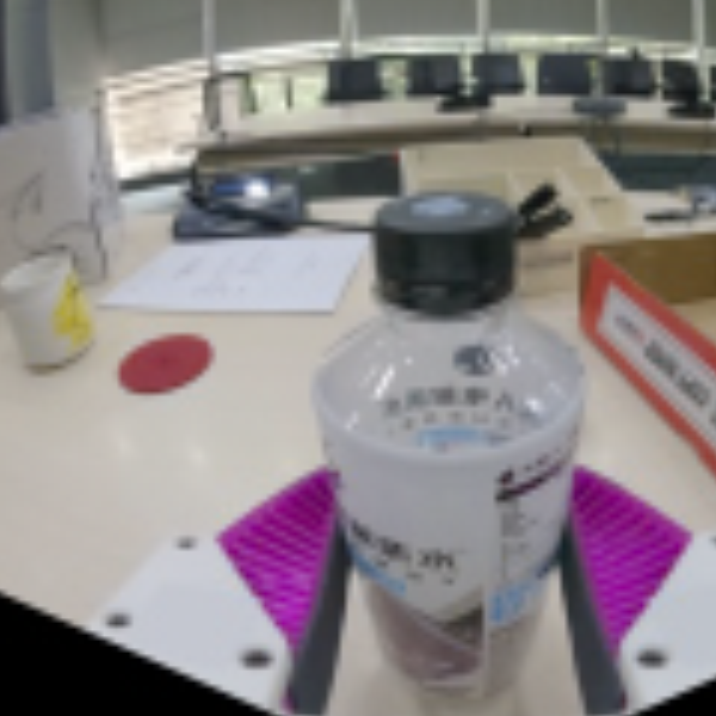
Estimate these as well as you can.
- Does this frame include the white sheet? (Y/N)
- Y
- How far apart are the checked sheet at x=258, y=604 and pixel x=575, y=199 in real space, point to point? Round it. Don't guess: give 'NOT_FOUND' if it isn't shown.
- NOT_FOUND
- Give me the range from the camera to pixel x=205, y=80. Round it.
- 433 cm
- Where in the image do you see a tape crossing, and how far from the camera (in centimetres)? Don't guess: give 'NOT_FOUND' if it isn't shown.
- NOT_FOUND
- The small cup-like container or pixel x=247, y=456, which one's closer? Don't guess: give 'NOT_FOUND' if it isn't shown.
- pixel x=247, y=456
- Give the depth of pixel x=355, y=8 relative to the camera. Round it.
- 418 cm
